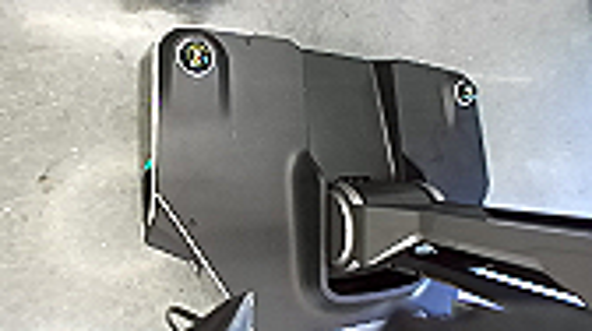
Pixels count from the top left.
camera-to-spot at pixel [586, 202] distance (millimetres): 1464
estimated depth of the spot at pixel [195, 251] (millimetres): 436
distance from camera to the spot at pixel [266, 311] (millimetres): 449
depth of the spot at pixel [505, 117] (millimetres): 1231
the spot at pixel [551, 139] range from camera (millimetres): 1360
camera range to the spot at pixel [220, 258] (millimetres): 441
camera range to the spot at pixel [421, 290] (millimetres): 554
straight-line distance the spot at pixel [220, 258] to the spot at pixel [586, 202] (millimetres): 1765
